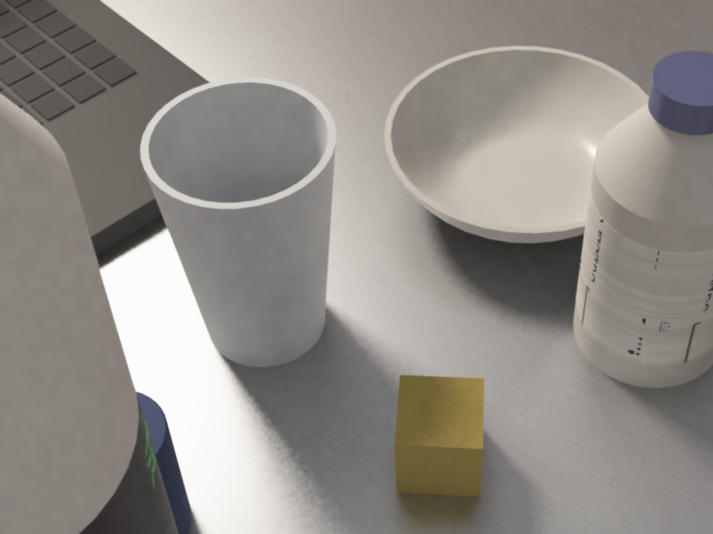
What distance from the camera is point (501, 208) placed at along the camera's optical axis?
57.3 centimetres

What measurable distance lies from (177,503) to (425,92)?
24.4 cm

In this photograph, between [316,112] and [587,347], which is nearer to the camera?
[316,112]

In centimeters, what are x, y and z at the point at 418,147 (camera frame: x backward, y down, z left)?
(-58.7, -5.6, -2.9)

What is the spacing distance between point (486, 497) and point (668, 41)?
0.984 feet

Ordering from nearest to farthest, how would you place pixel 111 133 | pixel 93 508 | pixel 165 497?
pixel 93 508 < pixel 165 497 < pixel 111 133

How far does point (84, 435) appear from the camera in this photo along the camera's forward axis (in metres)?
0.279

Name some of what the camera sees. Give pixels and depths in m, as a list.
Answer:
- bowl [508,139]: 0.605 m

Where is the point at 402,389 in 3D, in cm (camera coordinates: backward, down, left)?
(-47.0, 4.7, -1.7)

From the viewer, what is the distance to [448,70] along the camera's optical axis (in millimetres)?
600

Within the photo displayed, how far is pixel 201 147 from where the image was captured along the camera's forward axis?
49.6cm

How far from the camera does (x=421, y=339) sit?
52.7 centimetres

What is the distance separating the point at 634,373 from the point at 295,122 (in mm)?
170

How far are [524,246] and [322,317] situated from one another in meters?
0.102

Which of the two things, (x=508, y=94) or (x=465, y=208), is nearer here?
(x=465, y=208)

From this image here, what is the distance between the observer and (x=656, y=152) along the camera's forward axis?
434 mm

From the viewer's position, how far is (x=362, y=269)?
55.6 cm

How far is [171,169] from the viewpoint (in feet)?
1.592
